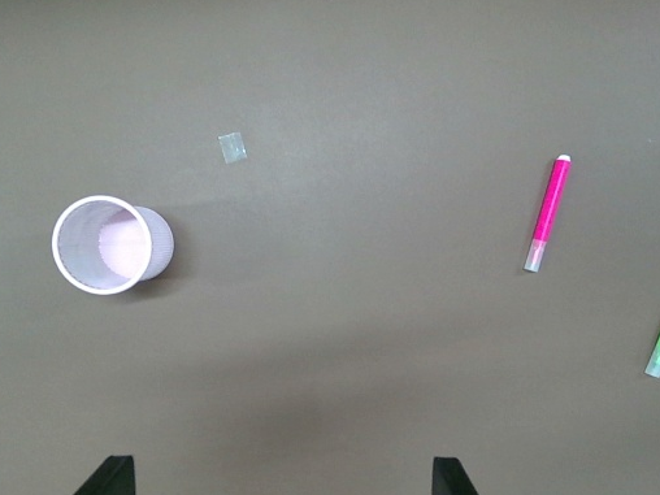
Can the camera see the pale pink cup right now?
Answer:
yes
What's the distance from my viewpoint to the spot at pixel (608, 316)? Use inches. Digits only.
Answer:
22.6
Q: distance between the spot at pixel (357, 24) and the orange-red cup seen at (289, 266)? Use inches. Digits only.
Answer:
not in frame
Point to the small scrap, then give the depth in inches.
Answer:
(233, 148), 21.2 inches
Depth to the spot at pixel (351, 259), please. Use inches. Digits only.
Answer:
21.8
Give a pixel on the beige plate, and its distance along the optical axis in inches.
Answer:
no beige plate in this image
